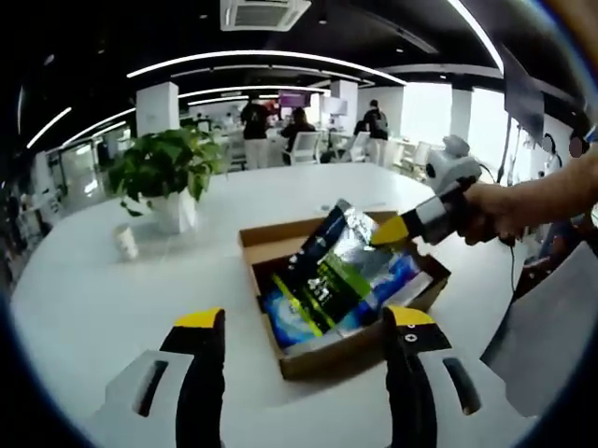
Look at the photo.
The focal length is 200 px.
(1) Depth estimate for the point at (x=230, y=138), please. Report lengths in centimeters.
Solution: 276.4 centimeters
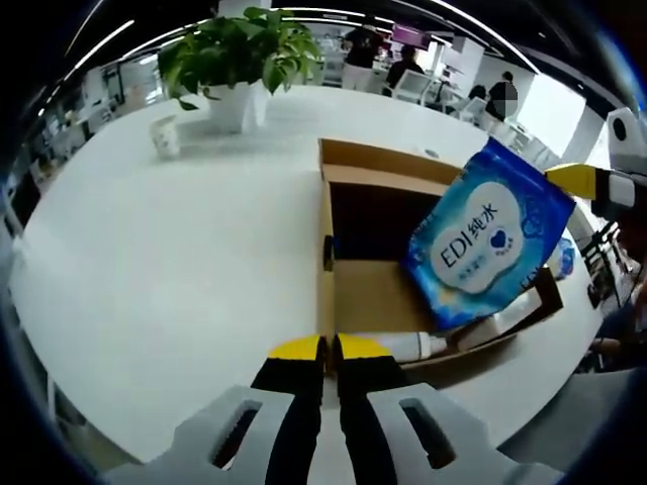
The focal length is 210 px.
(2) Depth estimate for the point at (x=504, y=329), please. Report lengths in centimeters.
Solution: 15.0 centimeters
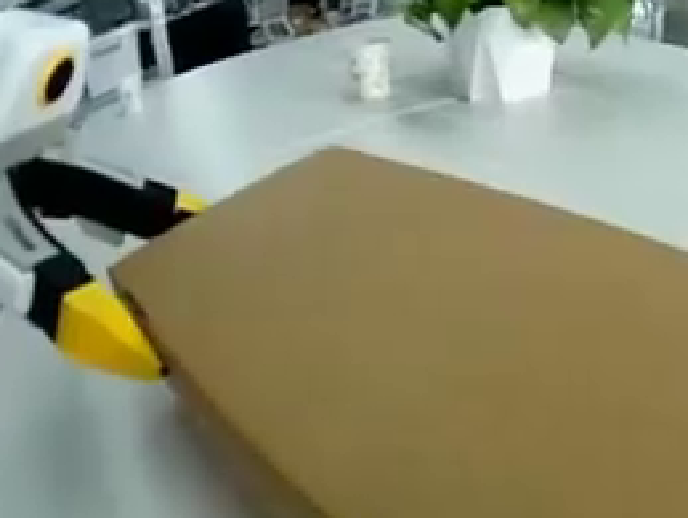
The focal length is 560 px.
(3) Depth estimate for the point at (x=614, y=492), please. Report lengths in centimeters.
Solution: 9.8 centimeters
